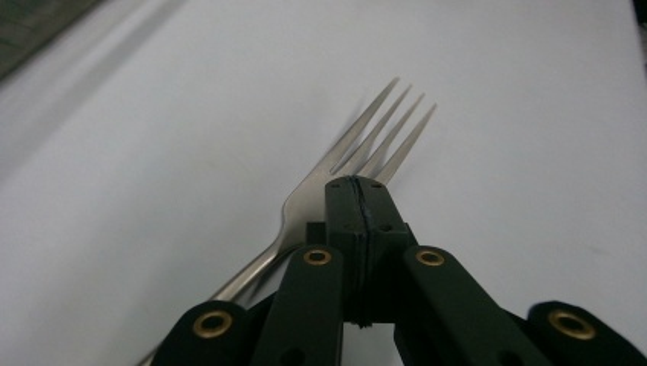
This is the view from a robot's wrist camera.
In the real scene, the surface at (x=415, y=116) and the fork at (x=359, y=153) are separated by 36mm, point to point.
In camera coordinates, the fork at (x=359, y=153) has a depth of 122mm.
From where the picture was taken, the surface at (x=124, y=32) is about 149mm away.
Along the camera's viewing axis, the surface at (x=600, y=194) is 129mm out.
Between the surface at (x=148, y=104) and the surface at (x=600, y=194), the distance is 182mm.
